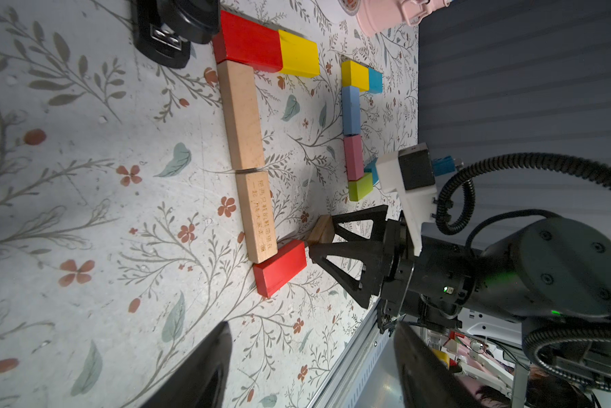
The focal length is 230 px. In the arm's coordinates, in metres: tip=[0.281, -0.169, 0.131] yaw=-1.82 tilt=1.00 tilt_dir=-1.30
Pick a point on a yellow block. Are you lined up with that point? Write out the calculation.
Yellow block: pixel (299, 53)
Going straight down, the gripper lands at: (184, 276)
Error right in the image ≈ 0.103 m
Error up in the image ≈ 0.185 m
Image right, in the arm's axes = (cos(yaw), sin(yaw)) = (cos(-1.82), sin(-1.82)) = (-0.247, -0.969)
Image up, in the arm's axes = (-sin(yaw), cos(yaw)) = (0.969, -0.247)
Move = error right × image right + error up × image up = 0.103 × (-0.247, -0.969) + 0.185 × (0.969, -0.247) = (0.154, -0.146) m
New position = tip + move = (0.281, -0.169) + (0.154, -0.146) = (0.435, -0.315) m
Distance to move = √(0.154² + (-0.146)²) = 0.212 m
Lined up (within 0.02 m)? 0.212 ≥ 0.02, so no
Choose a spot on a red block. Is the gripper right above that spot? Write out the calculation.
Red block: pixel (245, 43)
Going straight down, the gripper lands at: (184, 276)
Error right in the image ≈ 0.040 m
Error up in the image ≈ 0.164 m
Image right, in the arm's axes = (cos(yaw), sin(yaw)) = (cos(-1.82), sin(-1.82)) = (-0.247, -0.969)
Image up, in the arm's axes = (-sin(yaw), cos(yaw)) = (0.969, -0.247)
Move = error right × image right + error up × image up = 0.040 × (-0.247, -0.969) + 0.164 × (0.969, -0.247) = (0.149, -0.079) m
New position = tip + move = (0.281, -0.169) + (0.149, -0.079) = (0.430, -0.248) m
Distance to move = √(0.149² + (-0.079)²) = 0.169 m
Lined up (within 0.02 m)? 0.169 ≥ 0.02, so no
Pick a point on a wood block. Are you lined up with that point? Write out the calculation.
Wood block: pixel (254, 199)
Going straight down, the gripper lands at: (184, 276)
Error right in the image ≈ 0.052 m
Error up in the image ≈ 0.051 m
Image right, in the arm's axes = (cos(yaw), sin(yaw)) = (cos(-1.82), sin(-1.82)) = (-0.247, -0.969)
Image up, in the arm's axes = (-sin(yaw), cos(yaw)) = (0.969, -0.247)
Move = error right × image right + error up × image up = 0.052 × (-0.247, -0.969) + 0.051 × (0.969, -0.247) = (0.037, -0.063) m
New position = tip + move = (0.281, -0.169) + (0.037, -0.063) = (0.318, -0.232) m
Distance to move = √(0.037² + (-0.063)²) = 0.073 m
Lined up (within 0.02 m)? 0.073 ≥ 0.02, so no
